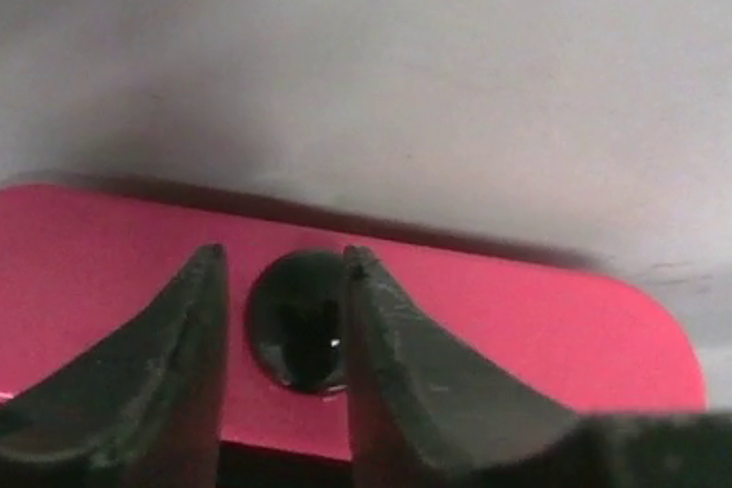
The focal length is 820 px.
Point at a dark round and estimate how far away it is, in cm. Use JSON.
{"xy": [296, 336], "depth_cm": 16.5}
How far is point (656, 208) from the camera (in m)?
0.18
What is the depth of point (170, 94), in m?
0.16
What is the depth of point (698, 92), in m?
0.14
